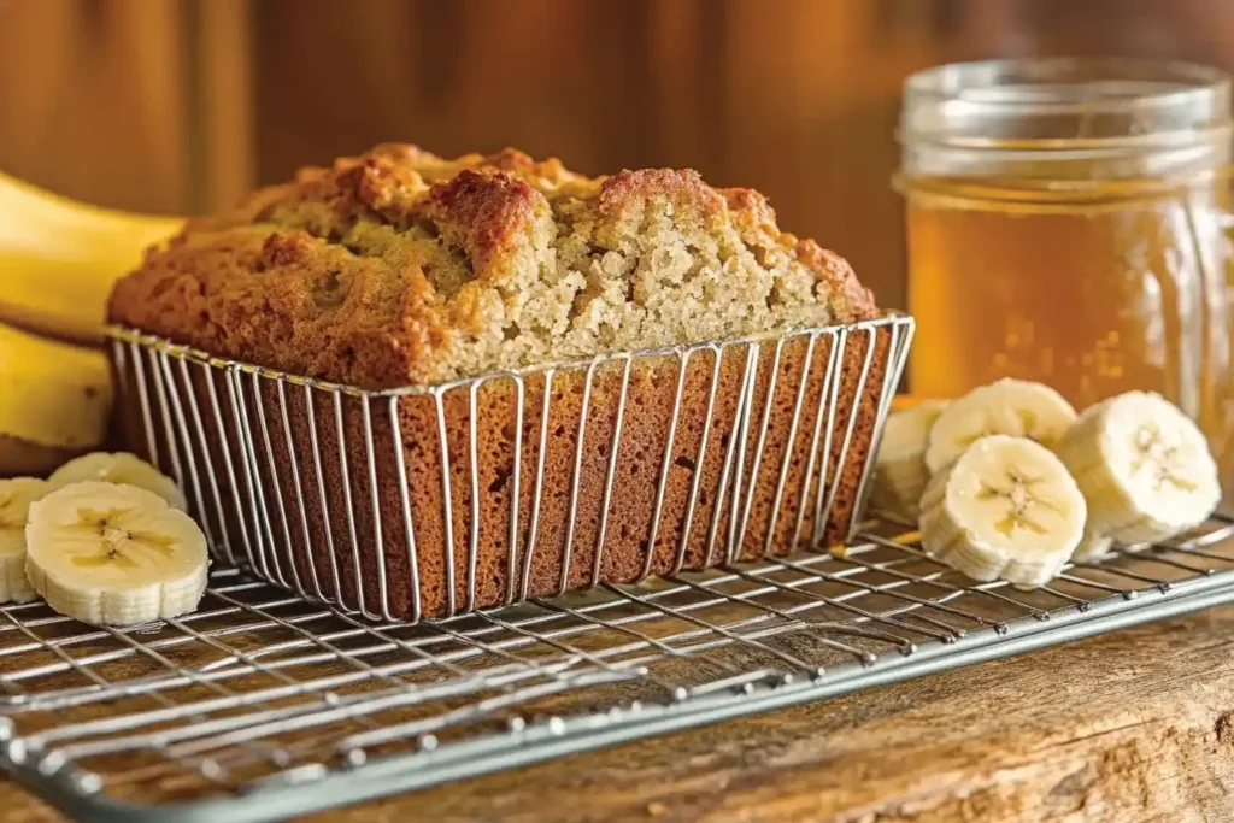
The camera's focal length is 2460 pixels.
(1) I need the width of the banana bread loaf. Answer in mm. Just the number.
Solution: 91
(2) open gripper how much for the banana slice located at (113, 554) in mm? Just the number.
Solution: 37
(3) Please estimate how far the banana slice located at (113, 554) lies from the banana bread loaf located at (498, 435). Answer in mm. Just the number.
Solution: 81
